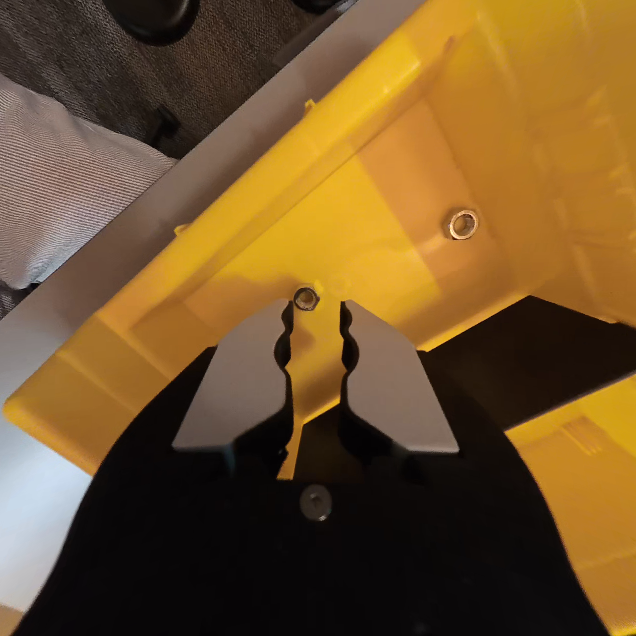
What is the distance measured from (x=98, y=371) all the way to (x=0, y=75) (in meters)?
0.379

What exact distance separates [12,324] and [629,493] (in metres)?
0.433

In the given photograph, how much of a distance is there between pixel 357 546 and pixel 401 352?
60mm

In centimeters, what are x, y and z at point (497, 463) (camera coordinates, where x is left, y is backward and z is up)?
(-4.1, -6.2, -3.4)

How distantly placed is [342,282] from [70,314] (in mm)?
192

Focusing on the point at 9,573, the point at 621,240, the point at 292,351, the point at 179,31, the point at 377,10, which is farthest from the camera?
the point at 179,31

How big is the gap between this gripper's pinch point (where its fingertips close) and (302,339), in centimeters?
5.2

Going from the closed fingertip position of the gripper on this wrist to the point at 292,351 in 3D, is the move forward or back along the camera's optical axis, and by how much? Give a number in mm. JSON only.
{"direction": "forward", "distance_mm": 49}

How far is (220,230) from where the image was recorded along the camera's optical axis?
4.60 inches

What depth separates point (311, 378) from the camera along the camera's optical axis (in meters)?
0.203

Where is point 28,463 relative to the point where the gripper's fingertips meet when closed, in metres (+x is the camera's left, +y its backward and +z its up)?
(0.267, -0.100, -0.141)

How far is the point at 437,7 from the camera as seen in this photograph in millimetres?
88

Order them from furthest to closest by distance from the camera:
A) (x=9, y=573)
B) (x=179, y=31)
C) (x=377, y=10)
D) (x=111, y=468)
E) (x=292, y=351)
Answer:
(x=179, y=31)
(x=9, y=573)
(x=292, y=351)
(x=377, y=10)
(x=111, y=468)

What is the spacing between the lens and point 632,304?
10.8cm

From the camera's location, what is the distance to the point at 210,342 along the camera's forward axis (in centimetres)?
18.3

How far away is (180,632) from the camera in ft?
0.120

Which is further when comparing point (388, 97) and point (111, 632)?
point (388, 97)

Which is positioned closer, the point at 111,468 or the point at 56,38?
the point at 111,468

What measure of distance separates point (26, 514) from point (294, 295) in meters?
0.373

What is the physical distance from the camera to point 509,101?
9.8cm

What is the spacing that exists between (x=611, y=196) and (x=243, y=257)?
0.166m

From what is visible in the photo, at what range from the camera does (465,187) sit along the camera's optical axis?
0.495 ft

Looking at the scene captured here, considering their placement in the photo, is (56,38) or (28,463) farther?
(56,38)

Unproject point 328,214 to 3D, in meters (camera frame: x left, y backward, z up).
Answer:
(-0.006, -0.159, 0.061)

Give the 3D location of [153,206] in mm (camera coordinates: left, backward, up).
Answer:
(98, -160, 67)

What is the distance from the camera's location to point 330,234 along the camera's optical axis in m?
0.163

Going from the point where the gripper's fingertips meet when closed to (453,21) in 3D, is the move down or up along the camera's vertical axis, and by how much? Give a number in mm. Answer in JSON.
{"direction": "up", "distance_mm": 92}
